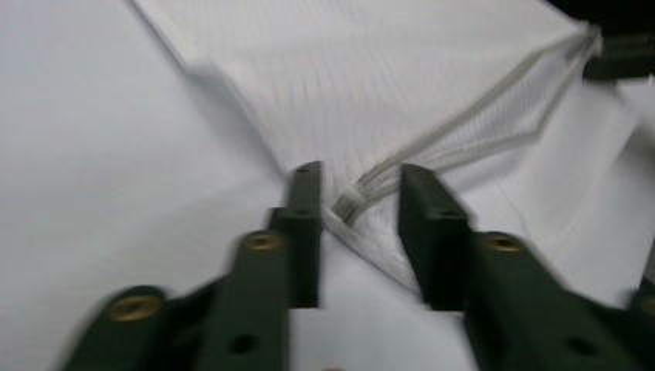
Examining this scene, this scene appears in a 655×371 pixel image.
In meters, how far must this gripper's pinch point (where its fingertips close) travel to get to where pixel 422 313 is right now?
0.07

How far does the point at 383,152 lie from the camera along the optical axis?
0.630 feet

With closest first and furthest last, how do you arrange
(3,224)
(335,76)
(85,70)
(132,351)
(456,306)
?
(132,351)
(456,306)
(3,224)
(85,70)
(335,76)

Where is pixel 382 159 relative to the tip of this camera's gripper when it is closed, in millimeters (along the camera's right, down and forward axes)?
(21, -16, 76)

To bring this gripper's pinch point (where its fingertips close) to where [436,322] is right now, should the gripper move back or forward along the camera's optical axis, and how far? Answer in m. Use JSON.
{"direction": "forward", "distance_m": 0.031}

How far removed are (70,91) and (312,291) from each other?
0.485 feet

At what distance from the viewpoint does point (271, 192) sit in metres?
0.15

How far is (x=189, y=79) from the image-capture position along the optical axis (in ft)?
0.57

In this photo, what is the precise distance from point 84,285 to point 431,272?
0.11 metres

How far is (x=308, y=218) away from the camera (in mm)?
77

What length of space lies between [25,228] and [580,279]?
26.0cm

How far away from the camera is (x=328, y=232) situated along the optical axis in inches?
5.78

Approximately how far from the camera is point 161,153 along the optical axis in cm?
14.6

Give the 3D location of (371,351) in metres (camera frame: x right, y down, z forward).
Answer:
(0.017, 0.063, 0.127)

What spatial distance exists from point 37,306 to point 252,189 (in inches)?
3.22

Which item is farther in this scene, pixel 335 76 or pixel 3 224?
pixel 335 76

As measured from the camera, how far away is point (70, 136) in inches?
5.40

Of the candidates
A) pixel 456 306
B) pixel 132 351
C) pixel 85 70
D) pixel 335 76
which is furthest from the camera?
pixel 335 76

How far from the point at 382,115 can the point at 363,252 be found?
101 mm

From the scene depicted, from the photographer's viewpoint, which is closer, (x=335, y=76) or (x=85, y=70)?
(x=85, y=70)

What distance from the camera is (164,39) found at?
185mm

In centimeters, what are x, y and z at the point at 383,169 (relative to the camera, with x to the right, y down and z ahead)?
(3.1, -0.9, 18.4)

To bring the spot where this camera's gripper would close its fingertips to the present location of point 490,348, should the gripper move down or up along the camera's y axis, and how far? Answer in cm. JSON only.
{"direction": "down", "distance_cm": 2.7}

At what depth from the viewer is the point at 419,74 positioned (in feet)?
0.83

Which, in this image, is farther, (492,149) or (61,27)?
(492,149)

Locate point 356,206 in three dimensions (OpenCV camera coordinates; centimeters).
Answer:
(1.4, 1.0, 16.2)

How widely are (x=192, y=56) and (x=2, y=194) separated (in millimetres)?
106
